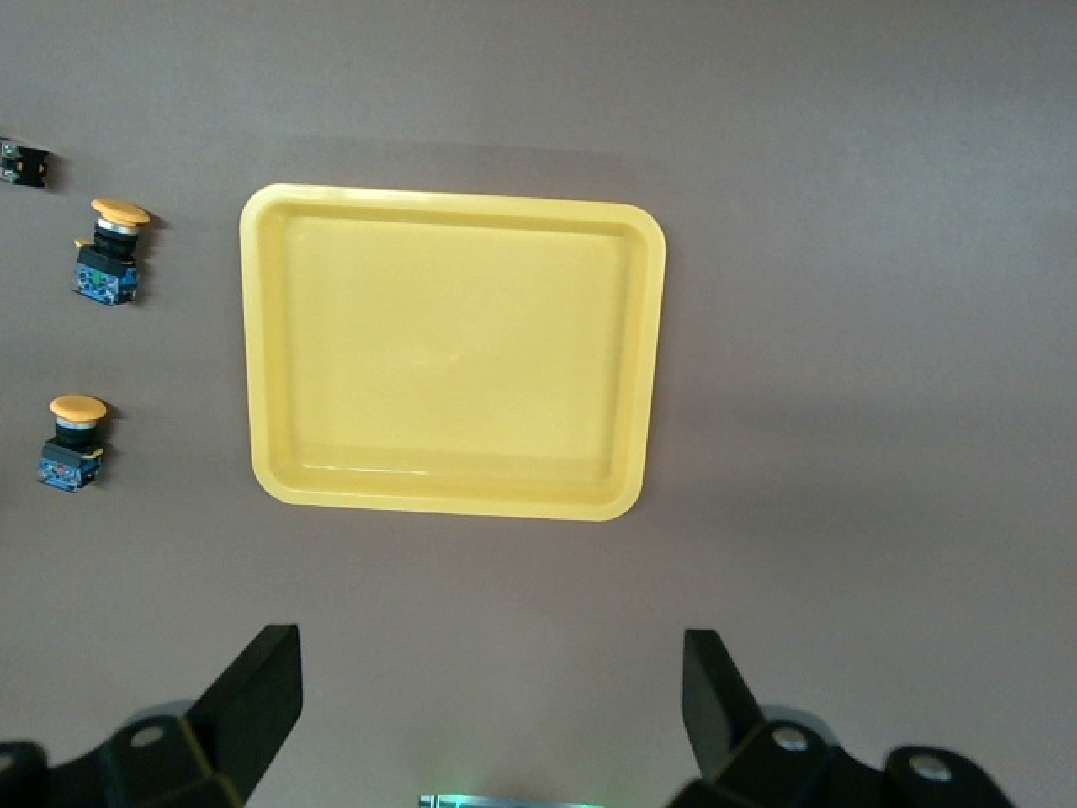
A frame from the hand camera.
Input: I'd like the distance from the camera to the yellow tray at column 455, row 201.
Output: It's roughly 50.3 cm from the lens.
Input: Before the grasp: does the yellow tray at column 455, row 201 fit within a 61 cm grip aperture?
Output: yes
